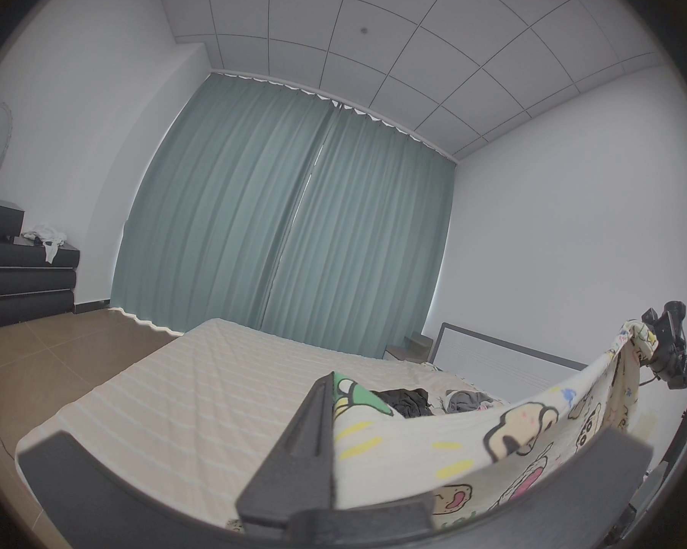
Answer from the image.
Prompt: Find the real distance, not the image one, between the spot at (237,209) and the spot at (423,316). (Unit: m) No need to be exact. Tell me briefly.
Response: The distance is about 2.2 m.

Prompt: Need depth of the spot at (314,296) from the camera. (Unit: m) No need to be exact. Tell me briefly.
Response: Looks like 1.8 m.

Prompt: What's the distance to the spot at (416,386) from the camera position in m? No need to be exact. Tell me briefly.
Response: That's 1.1 m.

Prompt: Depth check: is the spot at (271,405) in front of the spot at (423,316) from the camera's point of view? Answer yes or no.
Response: Yes.

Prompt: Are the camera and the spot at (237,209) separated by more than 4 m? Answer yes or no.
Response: No.

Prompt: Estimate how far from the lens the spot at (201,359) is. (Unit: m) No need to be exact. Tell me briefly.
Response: 0.7 m from the camera.

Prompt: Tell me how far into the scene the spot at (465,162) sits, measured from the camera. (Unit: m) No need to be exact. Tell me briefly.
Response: The depth is 2.1 m.

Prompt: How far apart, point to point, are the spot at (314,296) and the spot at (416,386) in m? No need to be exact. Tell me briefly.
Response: I get 1.1 m.

